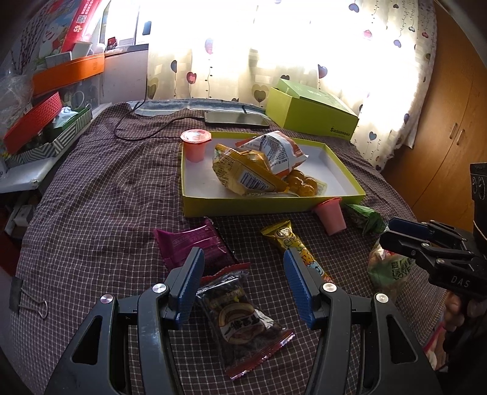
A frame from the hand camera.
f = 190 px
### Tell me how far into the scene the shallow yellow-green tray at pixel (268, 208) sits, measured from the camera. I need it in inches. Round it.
9

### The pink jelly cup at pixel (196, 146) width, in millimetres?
38

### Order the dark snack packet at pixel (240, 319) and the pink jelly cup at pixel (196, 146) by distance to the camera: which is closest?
dark snack packet

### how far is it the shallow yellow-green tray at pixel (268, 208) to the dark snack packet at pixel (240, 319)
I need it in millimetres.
134

